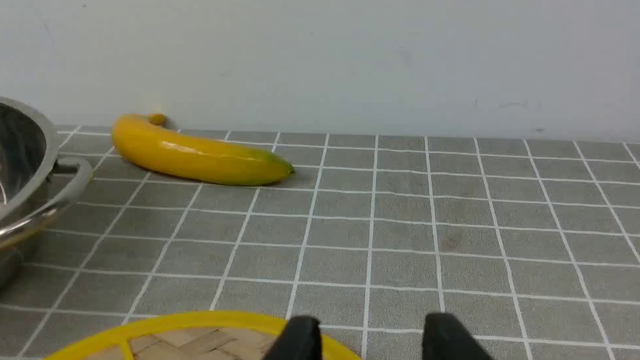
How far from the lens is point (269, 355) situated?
0.318 ft

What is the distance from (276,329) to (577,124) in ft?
1.199

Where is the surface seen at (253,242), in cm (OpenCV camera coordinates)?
(-4.6, 4.3, 41.7)

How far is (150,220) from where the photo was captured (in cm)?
44.0

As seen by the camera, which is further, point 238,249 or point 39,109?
point 39,109

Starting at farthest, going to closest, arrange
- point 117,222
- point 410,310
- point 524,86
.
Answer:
point 524,86 → point 117,222 → point 410,310

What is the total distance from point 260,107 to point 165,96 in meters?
0.088

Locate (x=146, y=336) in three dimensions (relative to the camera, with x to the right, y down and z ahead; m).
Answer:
(-0.092, 0.084, 0.323)

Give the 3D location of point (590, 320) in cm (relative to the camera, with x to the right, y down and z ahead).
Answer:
(16.1, 8.4, 34.8)

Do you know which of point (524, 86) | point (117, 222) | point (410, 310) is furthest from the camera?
point (524, 86)

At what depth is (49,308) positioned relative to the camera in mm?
362

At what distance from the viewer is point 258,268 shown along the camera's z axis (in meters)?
0.392

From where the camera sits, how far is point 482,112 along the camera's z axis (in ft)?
1.793

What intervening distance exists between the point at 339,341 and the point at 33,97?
41.1cm

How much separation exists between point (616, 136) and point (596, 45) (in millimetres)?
96

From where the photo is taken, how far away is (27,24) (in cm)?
54.3

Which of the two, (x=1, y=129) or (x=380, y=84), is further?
(x=380, y=84)

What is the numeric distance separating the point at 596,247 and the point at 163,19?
0.393 m

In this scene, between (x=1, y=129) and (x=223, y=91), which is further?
(x=223, y=91)

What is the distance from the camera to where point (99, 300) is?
36.7 cm

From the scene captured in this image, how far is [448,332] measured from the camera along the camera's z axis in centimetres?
10.3

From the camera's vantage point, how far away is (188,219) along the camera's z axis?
0.442 metres

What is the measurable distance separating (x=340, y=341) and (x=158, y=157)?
0.762 feet
